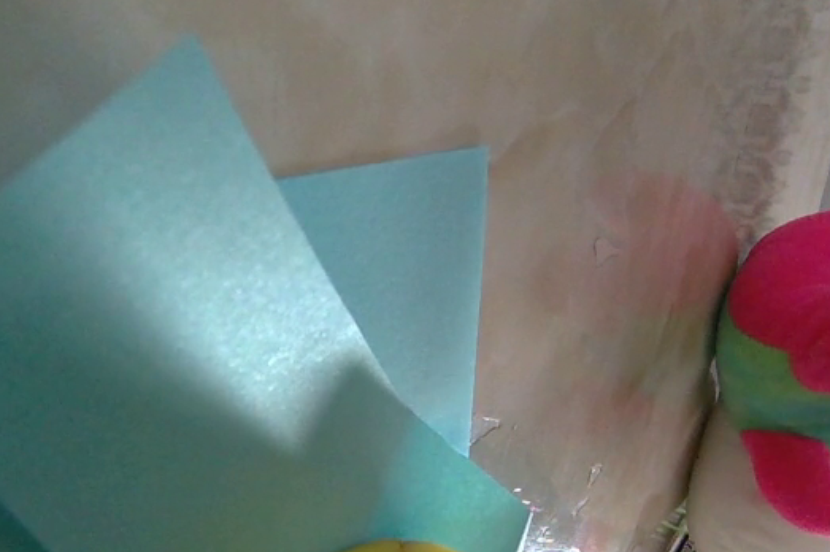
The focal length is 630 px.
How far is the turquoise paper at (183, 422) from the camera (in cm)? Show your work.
Physical size ≈ 3.7 cm
Edges: (31, 532), (343, 308)
Size in the image = √((343 - 31)² + (532 - 308)²) = 384 px
Distance = focal length · physical size / size in the image = 630 · 3.7 / 384 = 6.1 cm
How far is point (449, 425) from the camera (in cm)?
10.2
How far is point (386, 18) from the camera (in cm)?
6.6
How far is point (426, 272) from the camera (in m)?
0.085
